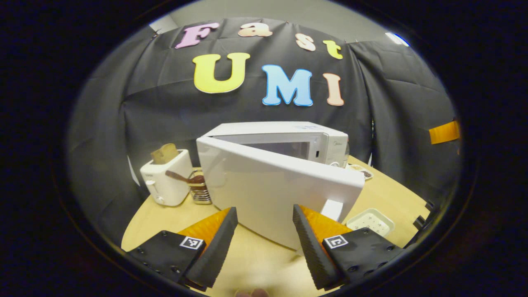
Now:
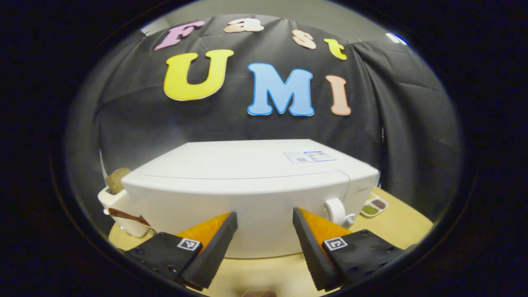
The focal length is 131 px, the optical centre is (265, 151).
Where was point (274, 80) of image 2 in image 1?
[282, 78]
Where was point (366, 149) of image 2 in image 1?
[358, 134]
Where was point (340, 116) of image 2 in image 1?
[334, 106]
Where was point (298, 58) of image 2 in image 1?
[301, 59]
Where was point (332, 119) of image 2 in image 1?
[328, 108]
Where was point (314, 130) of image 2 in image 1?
[313, 117]
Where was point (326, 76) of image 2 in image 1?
[324, 74]
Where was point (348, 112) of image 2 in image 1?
[341, 103]
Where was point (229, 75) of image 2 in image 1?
[247, 74]
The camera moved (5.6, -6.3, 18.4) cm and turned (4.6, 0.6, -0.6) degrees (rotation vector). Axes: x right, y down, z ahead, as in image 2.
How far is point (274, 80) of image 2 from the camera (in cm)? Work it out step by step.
Same point in image 1: (282, 78)
Lens distortion: too large to triangulate
Estimated depth ≈ 53.7 cm
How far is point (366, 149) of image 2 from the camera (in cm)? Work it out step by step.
Same point in image 1: (358, 134)
Lens distortion: too large to triangulate
Estimated depth ≈ 71.6 cm
